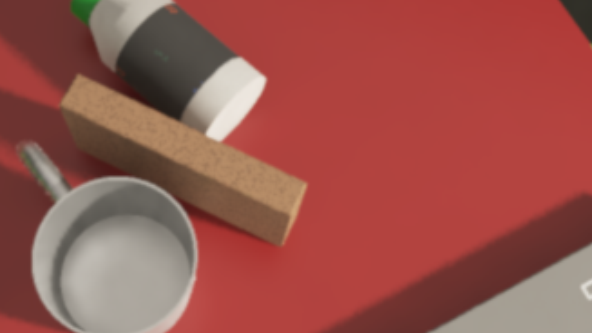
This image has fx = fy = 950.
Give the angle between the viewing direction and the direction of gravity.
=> 17 degrees
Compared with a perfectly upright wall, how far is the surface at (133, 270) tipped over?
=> 90 degrees
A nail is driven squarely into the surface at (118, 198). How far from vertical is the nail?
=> 86 degrees
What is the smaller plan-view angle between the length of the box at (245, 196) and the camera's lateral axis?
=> 25 degrees
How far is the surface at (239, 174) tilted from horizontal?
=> 0 degrees
